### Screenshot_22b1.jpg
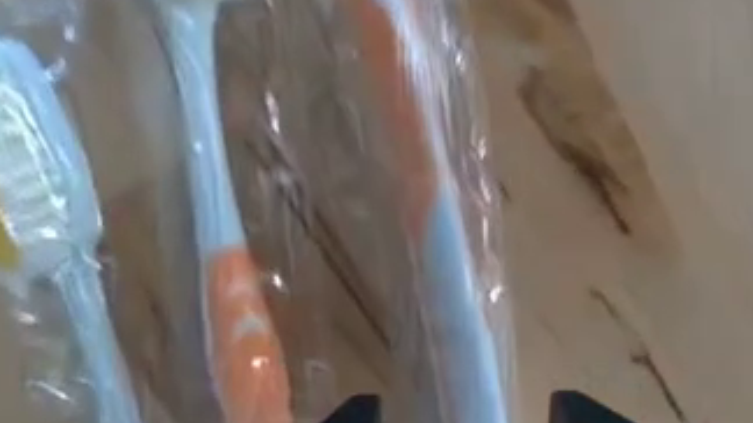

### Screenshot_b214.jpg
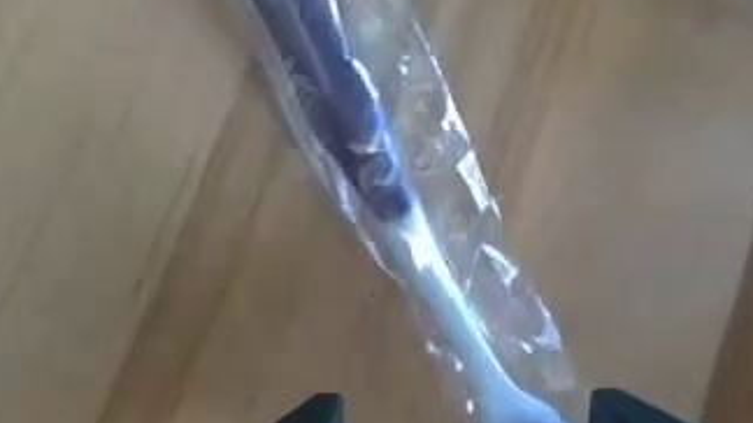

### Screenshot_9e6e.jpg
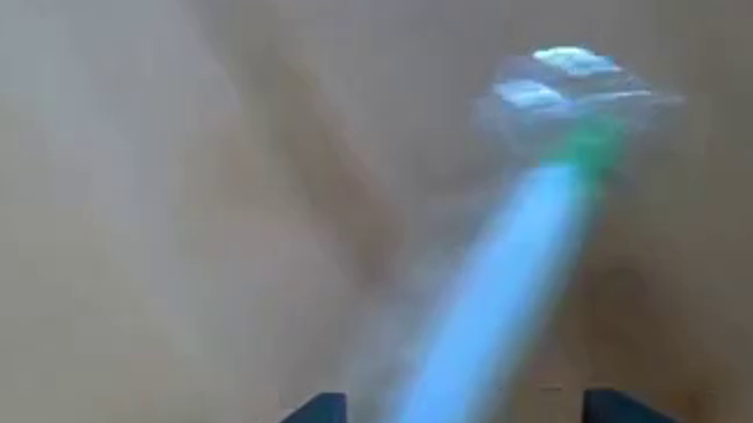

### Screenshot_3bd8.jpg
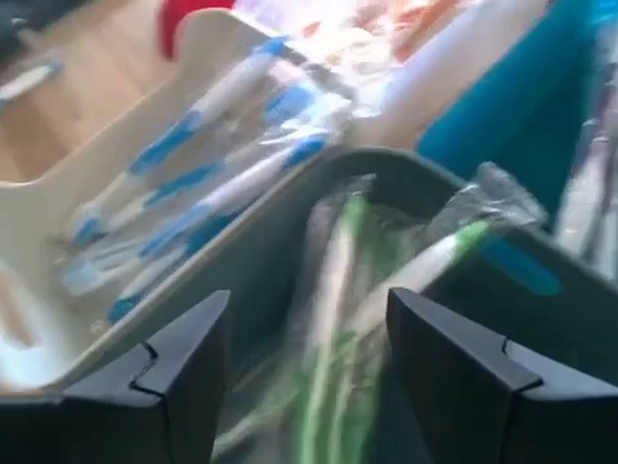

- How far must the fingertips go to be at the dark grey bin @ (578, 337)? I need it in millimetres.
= 99
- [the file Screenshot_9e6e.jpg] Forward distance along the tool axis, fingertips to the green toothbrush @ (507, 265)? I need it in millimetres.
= 20
